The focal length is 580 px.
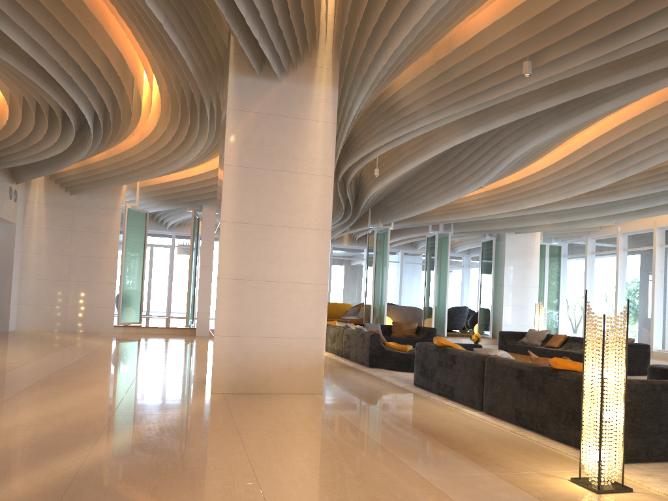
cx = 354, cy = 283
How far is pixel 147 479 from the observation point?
3.23 meters

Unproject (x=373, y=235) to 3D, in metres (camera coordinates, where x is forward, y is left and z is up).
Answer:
(17.51, -0.59, 1.46)

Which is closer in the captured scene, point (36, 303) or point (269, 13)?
point (269, 13)

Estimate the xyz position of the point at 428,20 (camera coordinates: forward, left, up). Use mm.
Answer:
(5151, -667, 2345)

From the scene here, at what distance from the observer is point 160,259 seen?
2255cm

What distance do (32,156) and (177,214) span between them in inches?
286

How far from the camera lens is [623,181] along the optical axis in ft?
38.4

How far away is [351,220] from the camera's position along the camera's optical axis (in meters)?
17.7

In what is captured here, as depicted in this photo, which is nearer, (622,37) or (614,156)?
(622,37)

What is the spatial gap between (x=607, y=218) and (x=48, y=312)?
1459cm

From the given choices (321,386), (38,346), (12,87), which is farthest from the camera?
(38,346)

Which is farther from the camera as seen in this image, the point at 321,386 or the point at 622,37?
the point at 321,386

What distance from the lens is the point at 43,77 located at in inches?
278

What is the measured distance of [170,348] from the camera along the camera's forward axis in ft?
37.9

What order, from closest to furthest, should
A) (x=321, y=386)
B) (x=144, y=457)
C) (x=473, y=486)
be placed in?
(x=473, y=486) → (x=144, y=457) → (x=321, y=386)

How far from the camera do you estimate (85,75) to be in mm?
7437

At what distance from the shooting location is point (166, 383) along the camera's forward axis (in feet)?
22.5

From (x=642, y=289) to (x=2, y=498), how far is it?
16.5 metres

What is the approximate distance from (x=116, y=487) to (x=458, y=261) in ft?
78.5

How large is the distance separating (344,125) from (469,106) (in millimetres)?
2247

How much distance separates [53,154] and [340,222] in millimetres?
8927

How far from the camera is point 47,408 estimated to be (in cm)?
504

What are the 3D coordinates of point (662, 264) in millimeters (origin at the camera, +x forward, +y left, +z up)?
(15477, -8251, 518)
